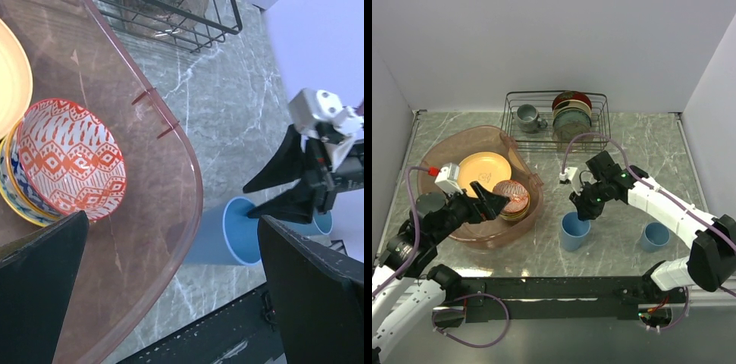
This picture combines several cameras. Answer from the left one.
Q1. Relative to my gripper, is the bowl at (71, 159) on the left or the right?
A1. Left

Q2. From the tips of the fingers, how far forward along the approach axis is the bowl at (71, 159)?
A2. 13.8 cm

